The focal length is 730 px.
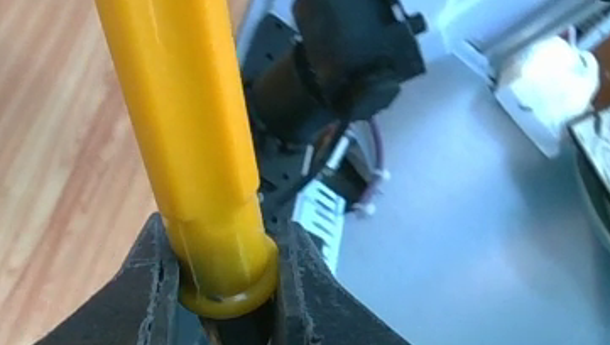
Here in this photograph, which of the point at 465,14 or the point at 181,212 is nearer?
the point at 181,212

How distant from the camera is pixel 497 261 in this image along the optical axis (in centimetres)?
68.1

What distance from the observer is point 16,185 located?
0.40 meters

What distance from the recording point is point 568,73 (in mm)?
821

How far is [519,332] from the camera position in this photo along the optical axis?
2.143 ft

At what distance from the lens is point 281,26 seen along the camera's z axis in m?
0.61

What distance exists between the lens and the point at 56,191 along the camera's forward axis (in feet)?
1.36

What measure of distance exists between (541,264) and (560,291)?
31 mm

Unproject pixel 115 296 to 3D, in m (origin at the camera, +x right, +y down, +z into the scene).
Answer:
(-0.026, 0.017, 0.099)

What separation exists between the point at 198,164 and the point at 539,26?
77.3 cm

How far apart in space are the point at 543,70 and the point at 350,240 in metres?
0.37

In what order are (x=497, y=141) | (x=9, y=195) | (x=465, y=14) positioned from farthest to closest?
(x=497, y=141) → (x=465, y=14) → (x=9, y=195)

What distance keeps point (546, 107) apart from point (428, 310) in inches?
12.96

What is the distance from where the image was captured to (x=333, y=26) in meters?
0.45

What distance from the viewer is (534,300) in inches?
27.21

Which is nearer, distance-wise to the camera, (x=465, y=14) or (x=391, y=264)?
(x=465, y=14)

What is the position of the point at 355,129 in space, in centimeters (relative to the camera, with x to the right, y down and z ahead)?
(4.1, -3.6, 61.6)

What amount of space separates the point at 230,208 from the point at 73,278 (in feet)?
1.06

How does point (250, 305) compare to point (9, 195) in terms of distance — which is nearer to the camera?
point (250, 305)

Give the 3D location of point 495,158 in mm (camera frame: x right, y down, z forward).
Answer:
(191, -15, 761)

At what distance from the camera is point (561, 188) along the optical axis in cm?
82.7

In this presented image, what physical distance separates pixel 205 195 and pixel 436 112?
0.64 m

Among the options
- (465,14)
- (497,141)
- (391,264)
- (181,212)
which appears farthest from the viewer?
(497,141)
